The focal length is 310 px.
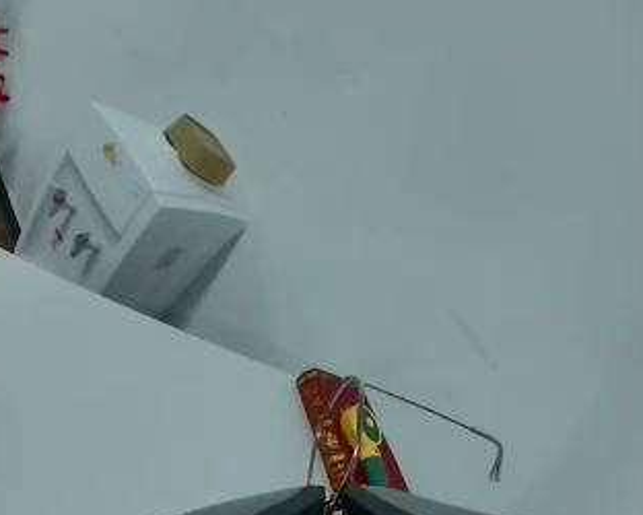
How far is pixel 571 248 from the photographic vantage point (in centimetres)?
57.8

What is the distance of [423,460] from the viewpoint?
638mm

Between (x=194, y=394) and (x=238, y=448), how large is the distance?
0.091 meters

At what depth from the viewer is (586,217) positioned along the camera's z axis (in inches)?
22.51

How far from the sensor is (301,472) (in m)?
0.392

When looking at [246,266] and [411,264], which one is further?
[246,266]

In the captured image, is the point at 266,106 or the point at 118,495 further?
the point at 266,106

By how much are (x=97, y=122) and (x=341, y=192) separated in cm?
51.5

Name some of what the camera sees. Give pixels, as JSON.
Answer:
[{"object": "glasses", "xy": [421, 406]}]

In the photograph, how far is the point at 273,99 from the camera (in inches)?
30.31

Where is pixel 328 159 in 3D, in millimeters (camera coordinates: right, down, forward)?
(16, -228, 727)

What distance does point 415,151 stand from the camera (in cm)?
67.8

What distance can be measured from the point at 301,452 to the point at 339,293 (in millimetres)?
368

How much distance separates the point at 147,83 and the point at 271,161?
1.790ft

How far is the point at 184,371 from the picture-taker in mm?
378

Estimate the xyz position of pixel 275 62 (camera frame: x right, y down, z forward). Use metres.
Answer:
(-0.120, -0.509, 0.775)

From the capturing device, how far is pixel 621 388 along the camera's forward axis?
517 mm

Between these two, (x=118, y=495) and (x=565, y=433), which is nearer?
(x=118, y=495)
